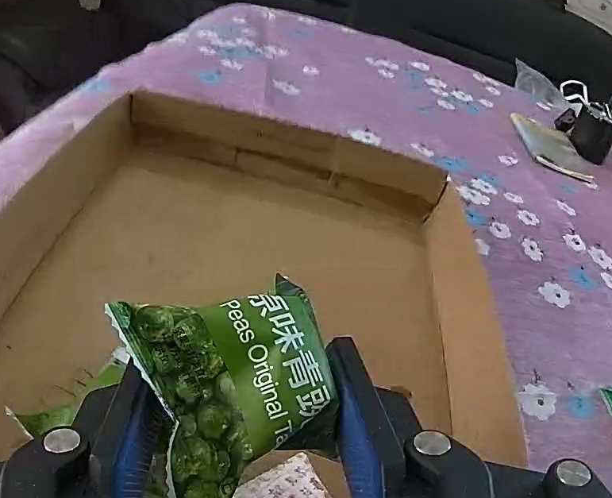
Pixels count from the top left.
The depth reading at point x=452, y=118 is 19 in.
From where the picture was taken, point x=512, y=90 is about 24 in away.
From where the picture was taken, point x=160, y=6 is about 51 in away.
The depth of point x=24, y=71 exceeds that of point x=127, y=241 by 30 in.
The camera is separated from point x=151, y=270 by 8 in.
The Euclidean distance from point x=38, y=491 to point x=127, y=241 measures 7 in.
